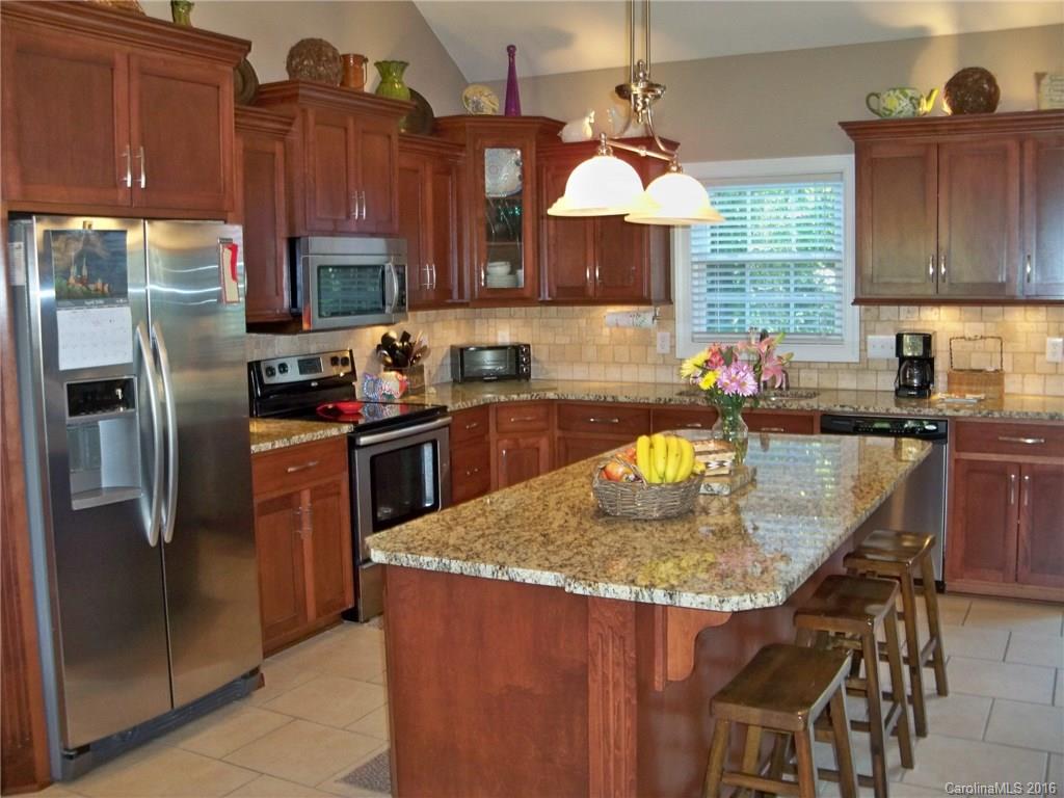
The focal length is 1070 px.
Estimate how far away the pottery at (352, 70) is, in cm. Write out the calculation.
Edge pixels: (354, 53), (354, 90)
Actual span ≈ 18.9 cm
Span in pixels = 90 − 53 = 37 px
Depth = focal length × actual span / span in pixels = 1070 × 18.9 / 37 = 546.6 cm
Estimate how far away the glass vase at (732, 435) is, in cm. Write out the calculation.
Edge pixels: (736, 404), (736, 465)
Actual span ≈ 20.2 cm
Span in pixels = 465 − 404 = 61 px
Depth = focal length × actual span / span in pixels = 1070 × 20.2 / 61 = 354.3 cm
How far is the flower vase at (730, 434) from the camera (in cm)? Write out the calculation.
Edge pixels: (736, 404), (736, 464)
Actual span ≈ 19.9 cm
Span in pixels = 464 − 404 = 60 px
Depth = focal length × actual span / span in pixels = 1070 × 19.9 / 60 = 354.9 cm
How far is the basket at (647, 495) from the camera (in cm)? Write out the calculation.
Edge pixels: (592, 491), (698, 497)
Actual span ≈ 29.6 cm
Span in pixels = √((698 − 592)² + (497 − 491)²) = 106 px
Depth = focal length × actual span / span in pixels = 1070 × 29.6 / 106 = 298.8 cm
